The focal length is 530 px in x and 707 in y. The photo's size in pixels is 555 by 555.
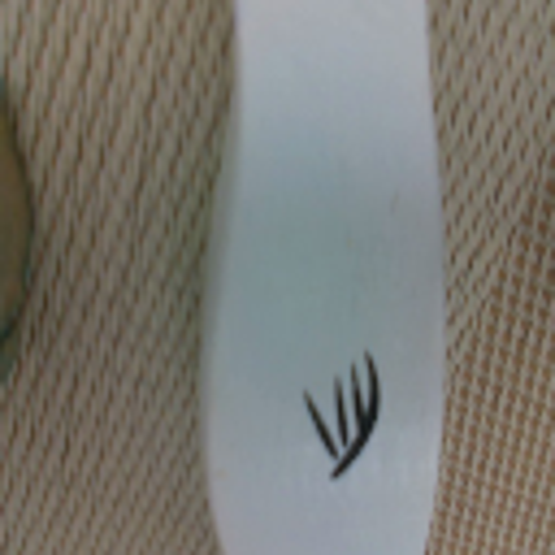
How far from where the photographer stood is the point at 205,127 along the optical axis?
0.250 ft

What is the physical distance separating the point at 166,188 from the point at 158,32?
0.64 inches

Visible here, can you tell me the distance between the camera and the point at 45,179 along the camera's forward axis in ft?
0.257

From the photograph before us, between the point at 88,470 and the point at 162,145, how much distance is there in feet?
0.156

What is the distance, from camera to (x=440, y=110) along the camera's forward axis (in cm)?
7.6

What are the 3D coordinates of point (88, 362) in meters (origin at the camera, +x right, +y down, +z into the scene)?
(-0.031, 0.010, 0.088)

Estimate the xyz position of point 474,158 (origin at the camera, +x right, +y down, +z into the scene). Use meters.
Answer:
(0.029, -0.014, 0.079)

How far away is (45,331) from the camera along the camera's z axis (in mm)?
86

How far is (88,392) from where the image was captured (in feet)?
0.296

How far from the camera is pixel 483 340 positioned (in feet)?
0.294

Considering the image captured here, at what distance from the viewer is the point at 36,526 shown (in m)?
0.099

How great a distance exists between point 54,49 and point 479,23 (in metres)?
0.058

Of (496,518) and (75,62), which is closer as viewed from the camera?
(75,62)

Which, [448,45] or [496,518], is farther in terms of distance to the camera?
[496,518]

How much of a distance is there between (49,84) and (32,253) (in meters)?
0.020

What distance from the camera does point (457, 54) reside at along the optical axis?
0.244 feet

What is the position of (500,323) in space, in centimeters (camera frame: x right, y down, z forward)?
(3.7, 0.5, 8.9)

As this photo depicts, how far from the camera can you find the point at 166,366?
8.9 cm
